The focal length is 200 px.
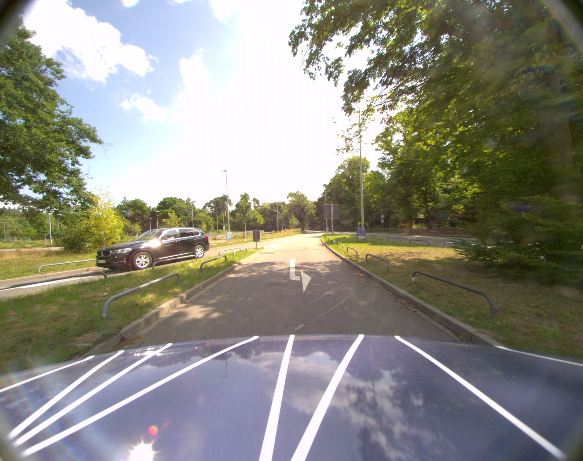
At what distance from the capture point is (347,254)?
10.5 m

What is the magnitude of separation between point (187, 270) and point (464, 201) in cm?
3320

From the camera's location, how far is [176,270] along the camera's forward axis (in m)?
7.46

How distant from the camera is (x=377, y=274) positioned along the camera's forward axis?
6006mm

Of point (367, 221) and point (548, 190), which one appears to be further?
point (367, 221)

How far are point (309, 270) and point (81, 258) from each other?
14812 millimetres

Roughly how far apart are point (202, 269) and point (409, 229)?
33523mm

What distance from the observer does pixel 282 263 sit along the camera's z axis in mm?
9597

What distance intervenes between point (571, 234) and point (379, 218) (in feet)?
146

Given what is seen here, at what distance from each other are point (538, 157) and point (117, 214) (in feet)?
69.0

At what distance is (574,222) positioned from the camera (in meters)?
3.61

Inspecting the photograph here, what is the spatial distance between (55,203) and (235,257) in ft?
51.5

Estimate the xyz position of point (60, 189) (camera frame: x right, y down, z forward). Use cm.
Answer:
(-1700, -316, 1500)

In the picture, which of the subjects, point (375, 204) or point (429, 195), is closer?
point (429, 195)

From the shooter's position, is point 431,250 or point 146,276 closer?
point 146,276

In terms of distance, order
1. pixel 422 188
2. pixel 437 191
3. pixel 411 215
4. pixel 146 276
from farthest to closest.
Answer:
pixel 411 215, pixel 422 188, pixel 437 191, pixel 146 276

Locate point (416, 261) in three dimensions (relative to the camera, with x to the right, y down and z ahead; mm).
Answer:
(4570, 1056, 7528)

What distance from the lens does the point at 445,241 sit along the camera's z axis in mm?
16053

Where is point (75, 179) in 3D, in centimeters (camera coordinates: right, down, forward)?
(-1788, -442, 1685)

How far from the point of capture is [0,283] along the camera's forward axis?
7.25 m

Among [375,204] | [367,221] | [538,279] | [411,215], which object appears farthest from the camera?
[367,221]

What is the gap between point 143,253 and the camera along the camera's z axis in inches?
327

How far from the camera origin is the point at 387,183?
37.3m
